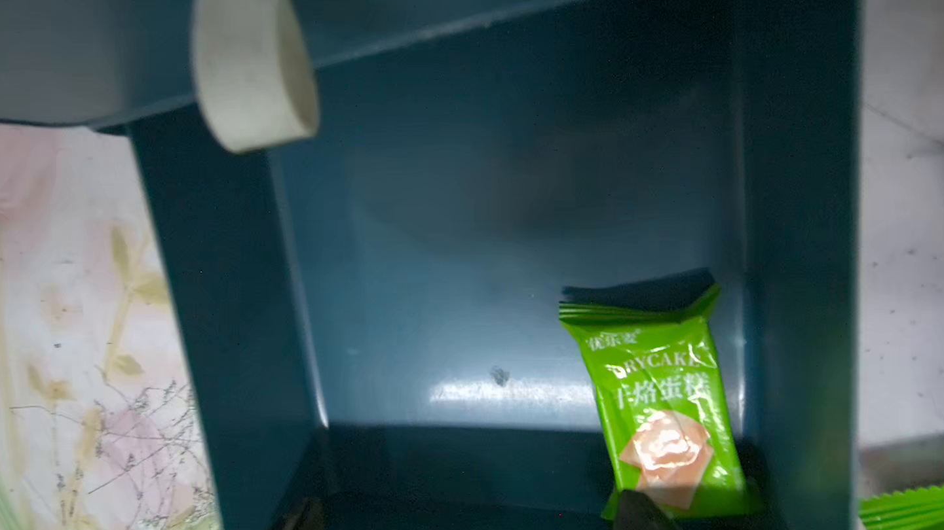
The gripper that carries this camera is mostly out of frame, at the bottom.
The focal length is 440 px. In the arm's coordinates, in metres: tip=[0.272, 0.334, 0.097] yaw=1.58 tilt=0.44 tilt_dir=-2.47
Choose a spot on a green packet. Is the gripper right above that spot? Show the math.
Green packet: pixel (651, 357)
Where the gripper would land: (526, 382)
Gap right in the image: about 0.043 m
Gap up in the image: about 0.020 m
Image right, in the arm's axes = (cos(yaw), sin(yaw)) = (cos(1.58), sin(1.58)) = (-0.009, 1.000)
Image up, in the arm's axes = (-sin(yaw), cos(yaw)) = (-1.000, -0.009)
Move = gap right * image right + gap up * image up = 0.043 * (-0.009, 1.000) + 0.020 * (-1.000, -0.009) = (-0.020, 0.043) m
Target = tip + move = (0.272, 0.334) + (-0.020, 0.043) = (0.252, 0.377) m
Distance to move = sqrt((-0.020)^2 + 0.043^2) = 0.047 m
Lined up (within 0.02 m)? 0.047 >= 0.02, so no
